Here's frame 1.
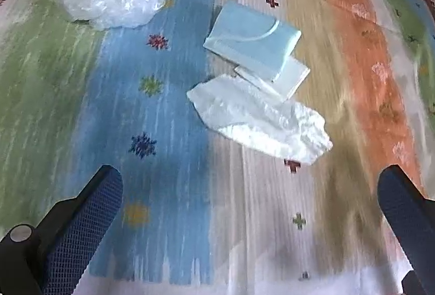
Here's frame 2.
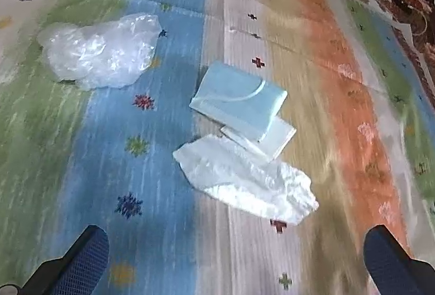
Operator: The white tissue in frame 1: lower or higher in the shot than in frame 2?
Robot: higher
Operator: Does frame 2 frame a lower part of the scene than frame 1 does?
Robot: no
